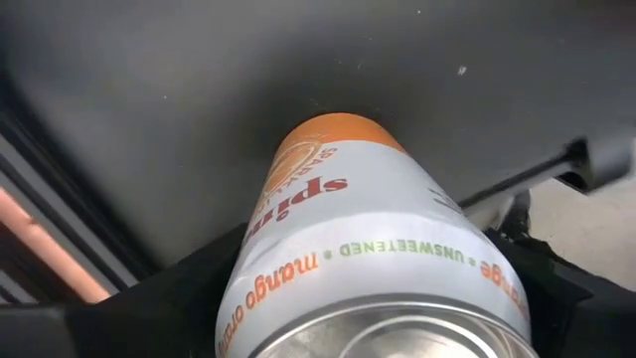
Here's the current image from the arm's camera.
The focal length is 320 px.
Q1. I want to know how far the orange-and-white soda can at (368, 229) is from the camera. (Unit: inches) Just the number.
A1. 2.5

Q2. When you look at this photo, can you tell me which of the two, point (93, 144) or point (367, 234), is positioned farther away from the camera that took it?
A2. point (93, 144)

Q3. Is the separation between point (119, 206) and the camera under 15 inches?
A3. yes

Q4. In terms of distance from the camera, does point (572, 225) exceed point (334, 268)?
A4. yes

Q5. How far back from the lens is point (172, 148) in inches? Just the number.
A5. 7.3

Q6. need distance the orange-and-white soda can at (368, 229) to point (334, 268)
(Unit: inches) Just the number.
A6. 0.4

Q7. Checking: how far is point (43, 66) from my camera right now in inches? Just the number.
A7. 6.4

